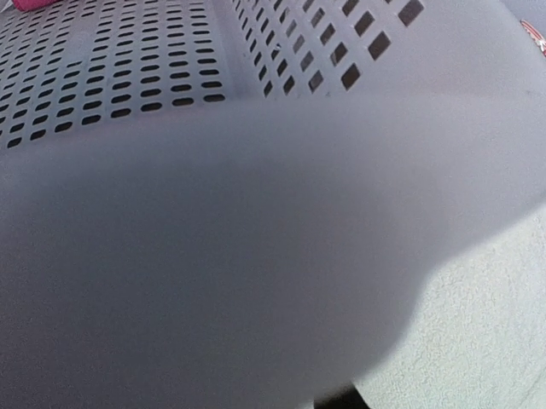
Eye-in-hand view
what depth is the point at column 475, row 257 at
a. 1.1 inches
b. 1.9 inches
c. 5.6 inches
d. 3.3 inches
c
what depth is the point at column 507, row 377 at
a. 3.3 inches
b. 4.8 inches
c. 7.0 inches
b
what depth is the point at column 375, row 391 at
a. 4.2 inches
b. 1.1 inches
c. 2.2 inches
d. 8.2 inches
a
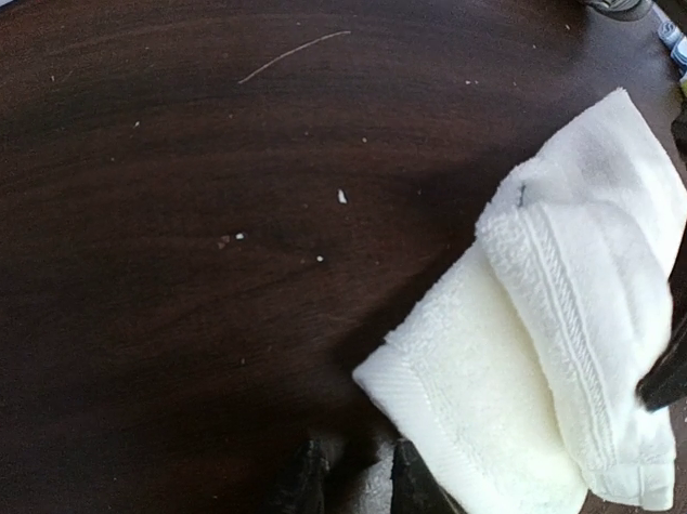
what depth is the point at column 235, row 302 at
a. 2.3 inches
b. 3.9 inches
b
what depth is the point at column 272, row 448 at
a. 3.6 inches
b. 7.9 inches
a
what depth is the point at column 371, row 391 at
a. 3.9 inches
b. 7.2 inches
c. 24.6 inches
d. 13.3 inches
a
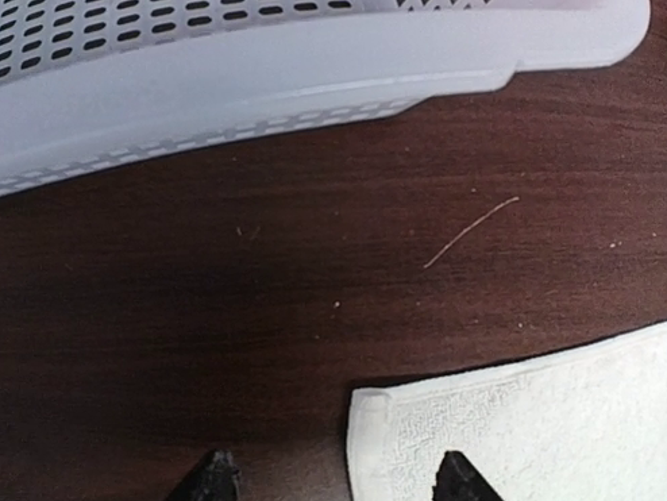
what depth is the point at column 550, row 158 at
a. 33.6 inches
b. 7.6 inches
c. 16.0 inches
b
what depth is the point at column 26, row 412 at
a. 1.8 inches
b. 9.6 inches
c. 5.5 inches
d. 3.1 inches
c
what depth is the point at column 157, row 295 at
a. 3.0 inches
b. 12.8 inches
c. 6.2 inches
c
